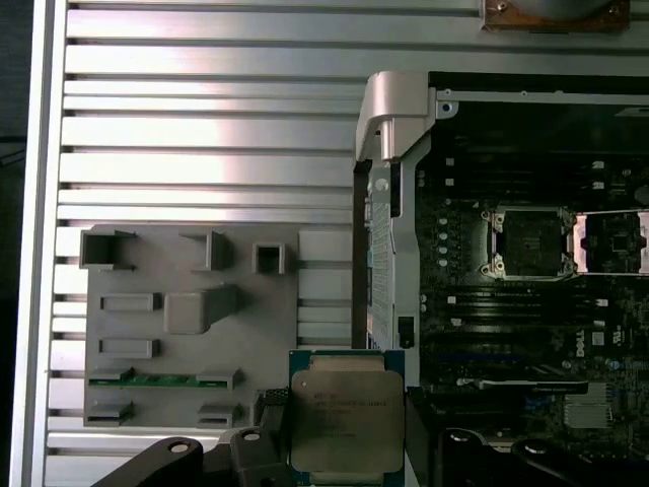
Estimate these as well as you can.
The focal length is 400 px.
So which is further, the grey tray at (194,305) or the cpu at (347,420)?
Answer:
the grey tray
need distance the cpu at (347,420) to the spot at (45,341)
Answer:
about 16.0 inches
At what distance from the camera does the green memory stick at (163,380) appear?
Answer:
about 15.5 inches
distance camera the spot at (261,472)
Answer:
about 3.6 inches
